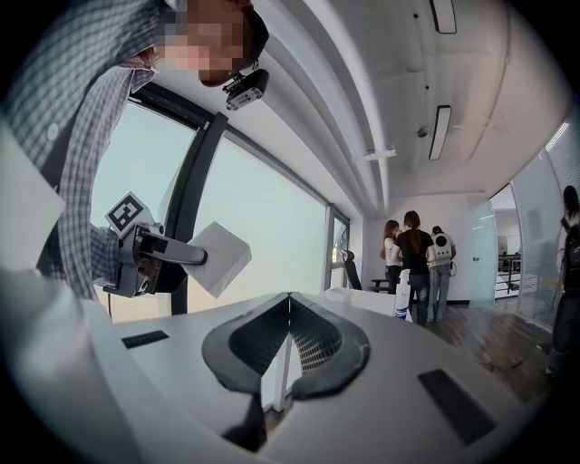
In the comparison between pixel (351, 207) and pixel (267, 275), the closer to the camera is pixel (267, 275).
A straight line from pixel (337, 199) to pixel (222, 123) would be 1556 mm long.
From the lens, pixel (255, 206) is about 1012 mm away.
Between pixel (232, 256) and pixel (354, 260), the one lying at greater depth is pixel (354, 260).
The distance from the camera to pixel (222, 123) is 635 mm.
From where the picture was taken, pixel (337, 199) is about 1776 mm away.
